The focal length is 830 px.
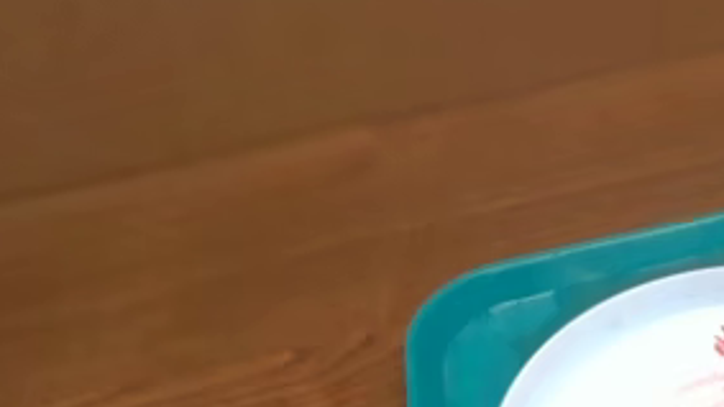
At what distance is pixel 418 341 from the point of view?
1.200ft

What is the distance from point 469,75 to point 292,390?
1.013 ft

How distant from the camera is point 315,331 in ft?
1.392

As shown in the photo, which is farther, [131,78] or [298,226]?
[131,78]

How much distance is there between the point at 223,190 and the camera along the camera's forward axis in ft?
1.957

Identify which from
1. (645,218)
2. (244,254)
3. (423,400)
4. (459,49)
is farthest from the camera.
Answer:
(459,49)

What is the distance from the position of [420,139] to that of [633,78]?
16.0 cm

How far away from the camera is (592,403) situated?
1.020ft

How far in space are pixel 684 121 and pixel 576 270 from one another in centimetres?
17.4

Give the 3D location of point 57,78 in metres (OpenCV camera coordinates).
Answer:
(-0.209, -0.089, 0.640)

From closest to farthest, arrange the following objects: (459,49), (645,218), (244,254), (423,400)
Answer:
(423,400) < (645,218) < (244,254) < (459,49)

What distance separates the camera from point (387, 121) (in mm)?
623

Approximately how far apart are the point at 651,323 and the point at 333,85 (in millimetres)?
355

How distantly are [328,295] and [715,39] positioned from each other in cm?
35.8

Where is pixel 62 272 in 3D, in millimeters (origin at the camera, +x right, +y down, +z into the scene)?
(-178, 42, 555)

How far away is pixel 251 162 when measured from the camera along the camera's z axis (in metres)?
0.627

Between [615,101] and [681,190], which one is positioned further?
[615,101]

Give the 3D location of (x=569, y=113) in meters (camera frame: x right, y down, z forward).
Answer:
(0.142, -0.062, 0.555)

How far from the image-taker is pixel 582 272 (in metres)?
0.386

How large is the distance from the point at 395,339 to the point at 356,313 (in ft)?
0.113

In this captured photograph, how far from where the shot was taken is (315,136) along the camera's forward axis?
63.5 cm

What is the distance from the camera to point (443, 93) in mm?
624

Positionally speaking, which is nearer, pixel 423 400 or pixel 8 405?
pixel 423 400
